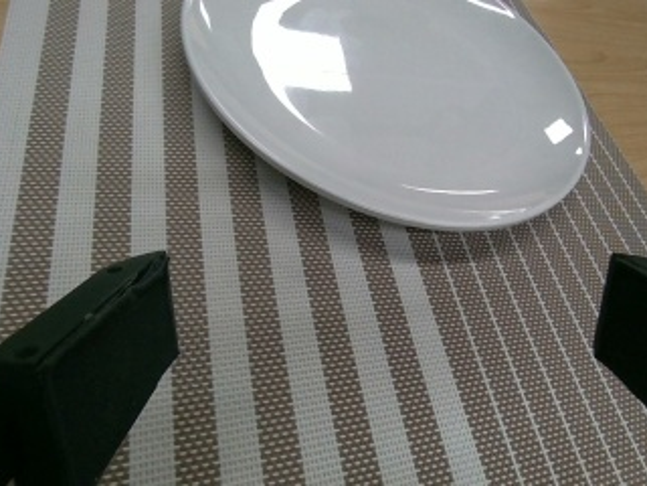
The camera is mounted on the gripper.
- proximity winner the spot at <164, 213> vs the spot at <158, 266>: the spot at <158, 266>
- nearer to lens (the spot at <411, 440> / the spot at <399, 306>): the spot at <411, 440>
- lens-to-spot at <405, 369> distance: 6 in
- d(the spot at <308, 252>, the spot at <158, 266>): 3 in
